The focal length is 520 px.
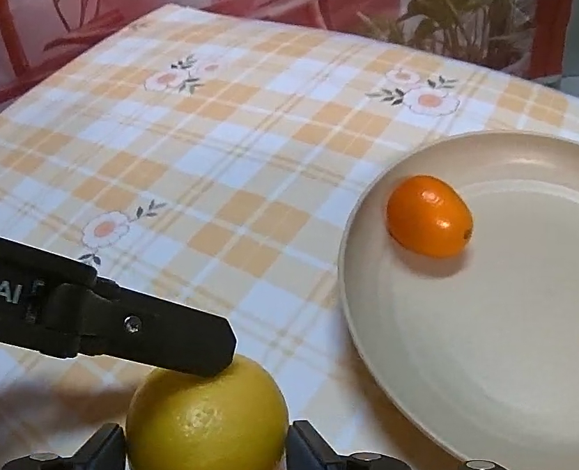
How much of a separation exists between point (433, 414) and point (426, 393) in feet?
0.048

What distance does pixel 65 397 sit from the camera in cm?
21.3

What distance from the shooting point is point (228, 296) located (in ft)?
0.802

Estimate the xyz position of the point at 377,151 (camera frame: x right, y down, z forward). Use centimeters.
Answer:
(5.3, -5.1, 30.9)

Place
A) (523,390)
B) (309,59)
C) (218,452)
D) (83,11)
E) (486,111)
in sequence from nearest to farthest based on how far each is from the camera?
(218,452)
(523,390)
(486,111)
(309,59)
(83,11)

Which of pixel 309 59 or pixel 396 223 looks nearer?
pixel 396 223

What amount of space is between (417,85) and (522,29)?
0.598 metres

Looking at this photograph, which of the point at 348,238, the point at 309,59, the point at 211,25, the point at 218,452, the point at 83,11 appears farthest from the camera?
the point at 83,11

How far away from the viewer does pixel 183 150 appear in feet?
1.100

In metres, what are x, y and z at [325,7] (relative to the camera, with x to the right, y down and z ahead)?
(0.058, -0.319, 0.679)

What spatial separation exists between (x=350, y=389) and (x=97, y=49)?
45.0 cm

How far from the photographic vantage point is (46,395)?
0.706ft

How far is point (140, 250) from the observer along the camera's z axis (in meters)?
0.274

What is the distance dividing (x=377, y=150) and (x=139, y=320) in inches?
8.54

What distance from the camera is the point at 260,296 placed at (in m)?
0.242

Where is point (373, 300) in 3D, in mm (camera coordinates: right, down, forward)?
(36, 27, 220)

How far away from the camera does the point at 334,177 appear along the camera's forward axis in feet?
0.972

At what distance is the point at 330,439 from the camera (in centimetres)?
18.9

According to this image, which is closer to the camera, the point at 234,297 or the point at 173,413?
the point at 173,413

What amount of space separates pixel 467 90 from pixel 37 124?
343mm

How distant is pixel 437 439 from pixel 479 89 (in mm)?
278

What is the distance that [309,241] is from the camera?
10.34 inches
